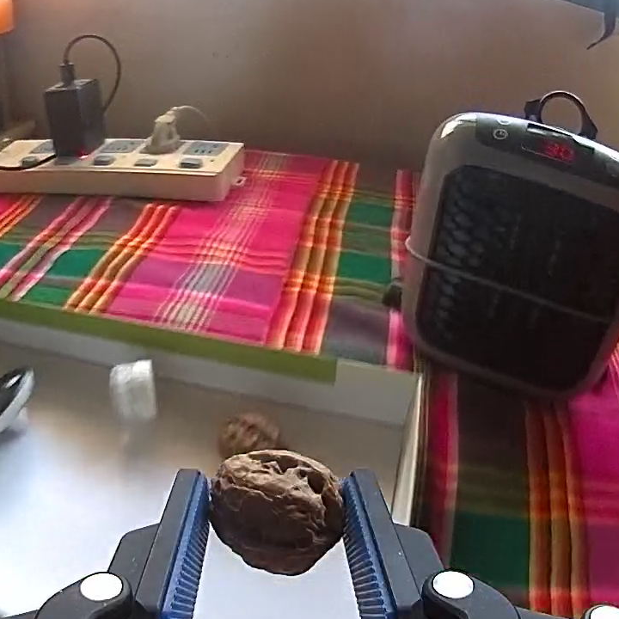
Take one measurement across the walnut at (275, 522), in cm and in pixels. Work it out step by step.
True size ~ 2.8 cm
Edge pixels: (271, 572), (283, 450)
Size in the image = sqrt((283 - 271)**2 + (572 - 450)**2) = 123 px
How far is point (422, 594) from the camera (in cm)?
7.7
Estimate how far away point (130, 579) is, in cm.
8.1
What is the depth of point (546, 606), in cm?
17.4
